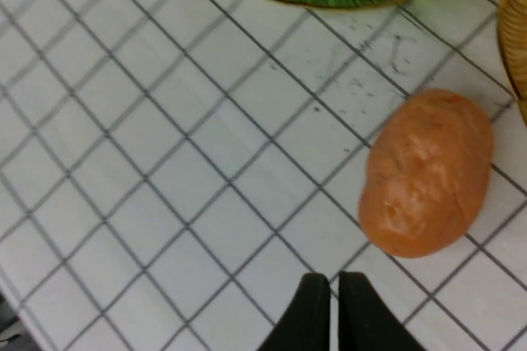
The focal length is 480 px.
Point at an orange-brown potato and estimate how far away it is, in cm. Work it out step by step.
Location: (427, 173)
Edges: (410, 258), (444, 89)
Size in pixels = √((444 - 410)² + (258 - 89)²) = 172 px
Actual size ≈ 9.1 cm
Depth = focal length · actual size / size in pixels = 480 · 9.1 / 172 = 25.4 cm
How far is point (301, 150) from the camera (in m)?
0.31
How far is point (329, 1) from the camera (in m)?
0.31
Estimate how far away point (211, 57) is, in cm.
34.3
